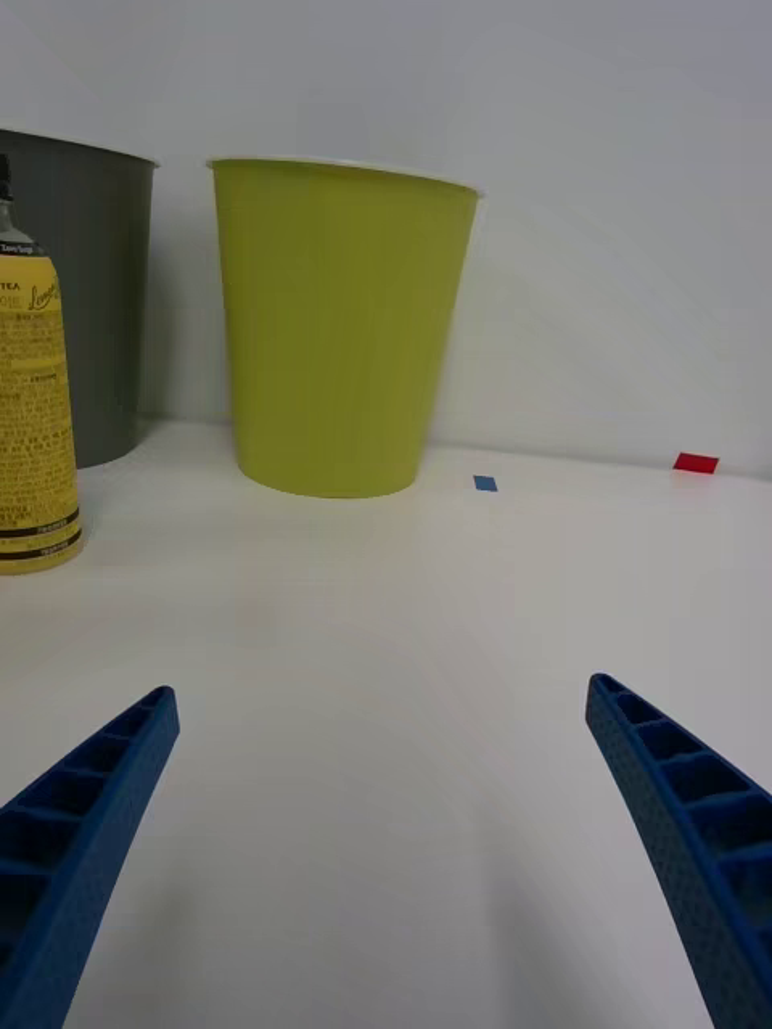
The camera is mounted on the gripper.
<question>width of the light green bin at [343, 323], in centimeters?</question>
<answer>16.9 cm</answer>
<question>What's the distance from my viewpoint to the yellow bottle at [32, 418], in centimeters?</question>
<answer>31.5 cm</answer>
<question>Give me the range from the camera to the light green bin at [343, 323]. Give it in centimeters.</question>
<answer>43.2 cm</answer>
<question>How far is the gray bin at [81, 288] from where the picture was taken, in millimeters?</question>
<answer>439 mm</answer>
